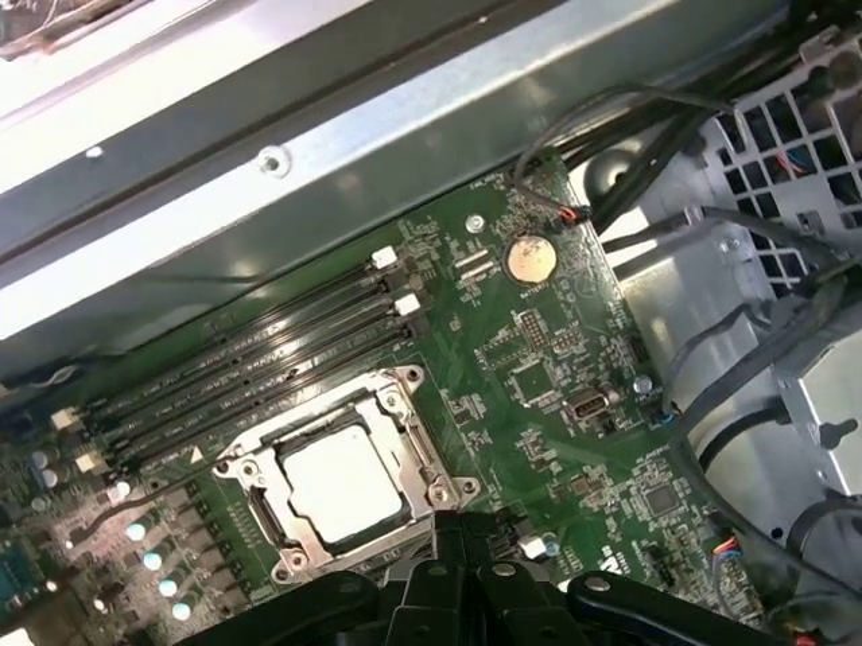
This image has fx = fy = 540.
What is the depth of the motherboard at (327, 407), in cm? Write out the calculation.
Real size ≈ 28.0 cm
Endpoints: (33, 426), (660, 387)
Apparent size = √((660 - 33)² + (426 - 387)²) = 628 px
Distance = focal length × real size / apparent size = 540 × 28.0 / 628 = 24.1 cm
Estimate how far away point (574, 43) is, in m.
0.077
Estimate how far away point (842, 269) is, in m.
0.168
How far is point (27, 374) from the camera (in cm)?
20.0
